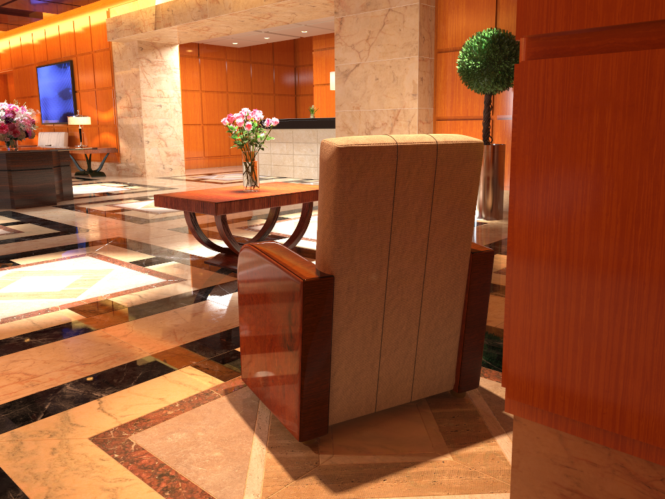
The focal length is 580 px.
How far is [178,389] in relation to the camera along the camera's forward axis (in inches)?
87.4

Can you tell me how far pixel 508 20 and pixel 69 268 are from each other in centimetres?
508

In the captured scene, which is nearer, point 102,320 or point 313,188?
point 102,320

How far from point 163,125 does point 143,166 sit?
0.95m

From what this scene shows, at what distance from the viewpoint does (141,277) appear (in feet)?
12.8

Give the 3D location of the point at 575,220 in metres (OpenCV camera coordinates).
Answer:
(0.49, -0.01, 1.17)

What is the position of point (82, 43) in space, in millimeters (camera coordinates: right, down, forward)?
(-5637, -4124, 12956)

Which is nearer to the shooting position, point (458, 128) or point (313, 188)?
point (313, 188)

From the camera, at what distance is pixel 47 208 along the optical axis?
7.35m

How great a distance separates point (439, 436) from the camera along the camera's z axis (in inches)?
73.4

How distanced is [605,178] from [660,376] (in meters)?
0.39

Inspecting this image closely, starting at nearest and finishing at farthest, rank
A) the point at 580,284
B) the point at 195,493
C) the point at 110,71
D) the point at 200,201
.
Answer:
1. the point at 580,284
2. the point at 195,493
3. the point at 200,201
4. the point at 110,71

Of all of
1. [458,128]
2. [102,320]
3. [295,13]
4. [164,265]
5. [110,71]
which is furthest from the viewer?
[110,71]

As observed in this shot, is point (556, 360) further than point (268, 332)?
No

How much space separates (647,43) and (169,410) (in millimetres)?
1824

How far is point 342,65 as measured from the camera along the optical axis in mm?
7553

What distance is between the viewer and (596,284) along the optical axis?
115 centimetres

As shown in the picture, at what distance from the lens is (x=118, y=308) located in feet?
10.6

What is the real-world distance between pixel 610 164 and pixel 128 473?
152cm

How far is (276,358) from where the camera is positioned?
1856 millimetres

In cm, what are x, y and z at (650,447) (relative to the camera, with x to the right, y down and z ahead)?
(64, 44, 115)

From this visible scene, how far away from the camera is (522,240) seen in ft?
4.10

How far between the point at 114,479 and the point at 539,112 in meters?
1.50
